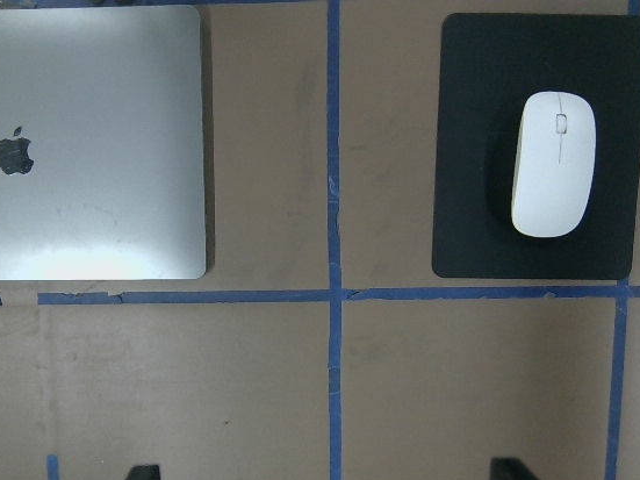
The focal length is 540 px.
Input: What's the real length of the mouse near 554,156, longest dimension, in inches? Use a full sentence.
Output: The longest side of the mouse near 554,156 is approximately 4.3 inches.
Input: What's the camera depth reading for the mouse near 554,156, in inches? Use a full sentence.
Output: The mouse near 554,156 appears at a camera distance of 16.0 inches.
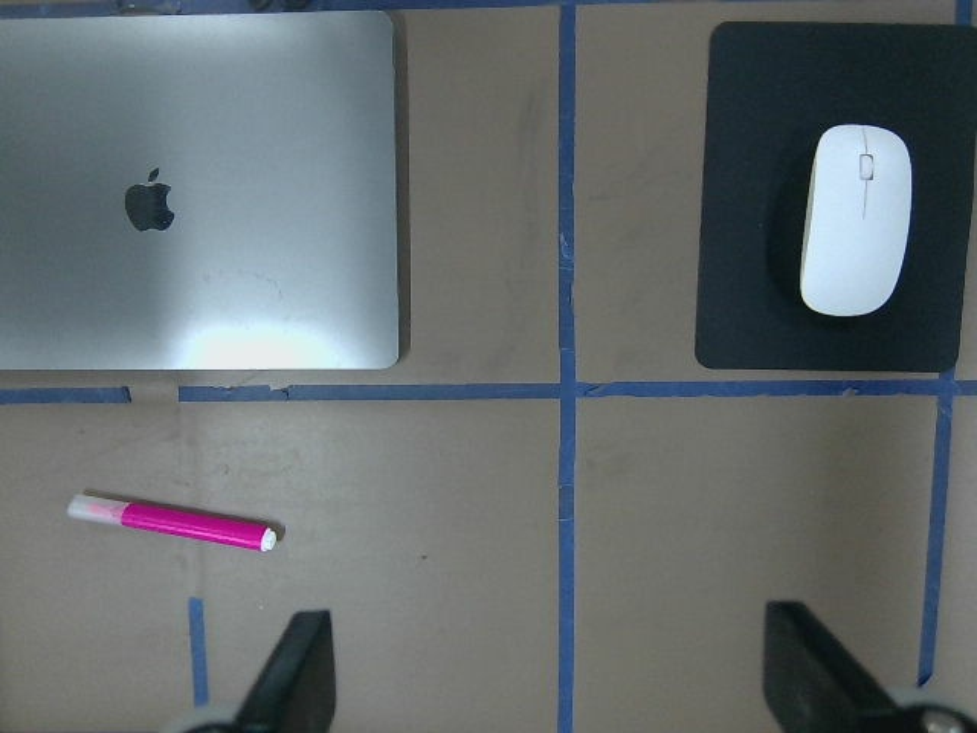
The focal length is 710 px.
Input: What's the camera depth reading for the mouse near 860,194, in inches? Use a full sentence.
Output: The mouse near 860,194 appears at a camera distance of 16.0 inches.
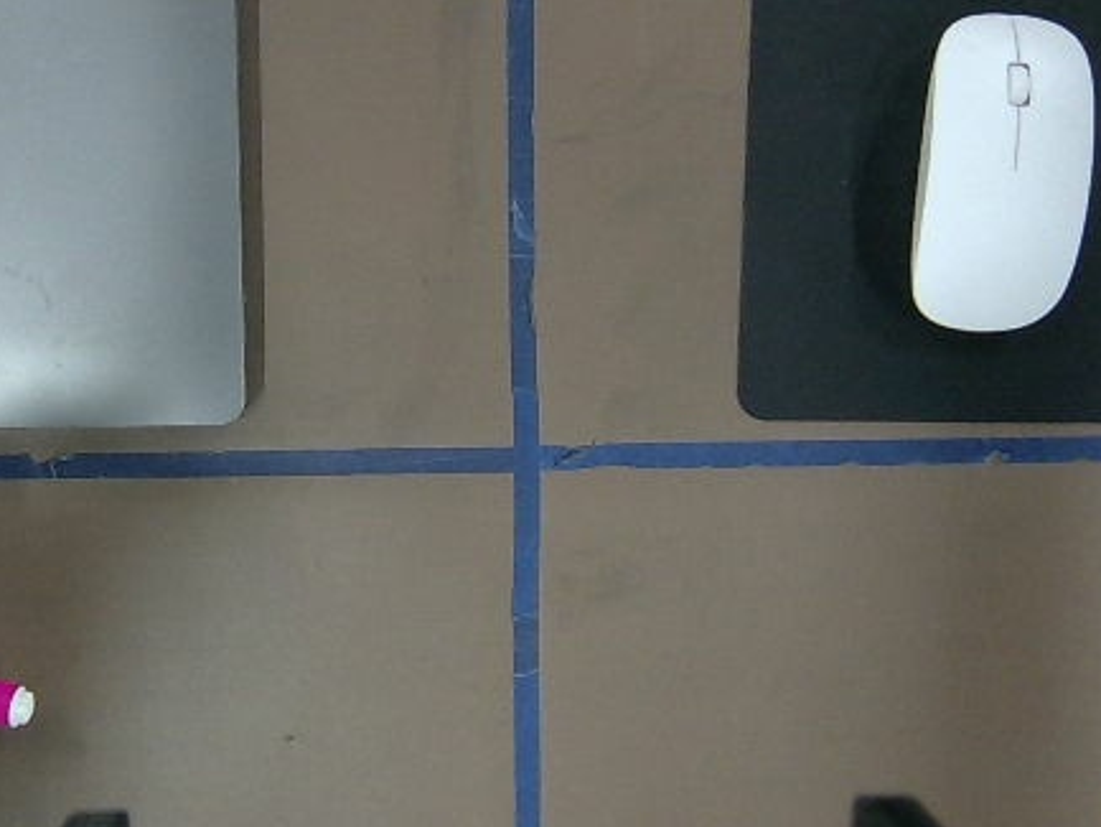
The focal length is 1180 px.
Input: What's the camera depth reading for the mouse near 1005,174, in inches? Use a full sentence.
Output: The mouse near 1005,174 appears at a camera distance of 16.1 inches.
